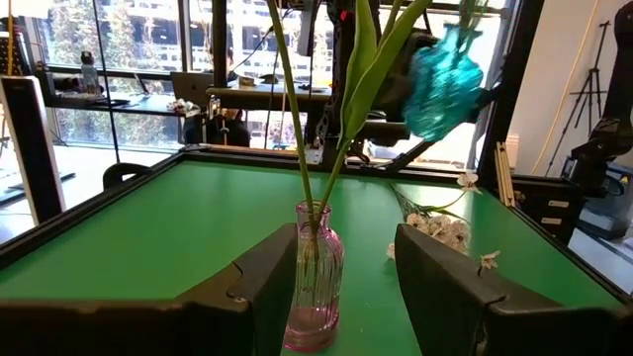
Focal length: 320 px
[request] side-to-side offset of the pink vase @ x=313, y=339 from fingertips
[reply] 16 millimetres left.
[request] Up or down in the image to point at the pink vase @ x=313, y=339?
(A) down
(B) up
[reply] (A) down
[request] What's the depth of the pink vase @ x=313, y=339 in this frame?
(A) 269 millimetres
(B) 186 millimetres
[reply] (A) 269 millimetres
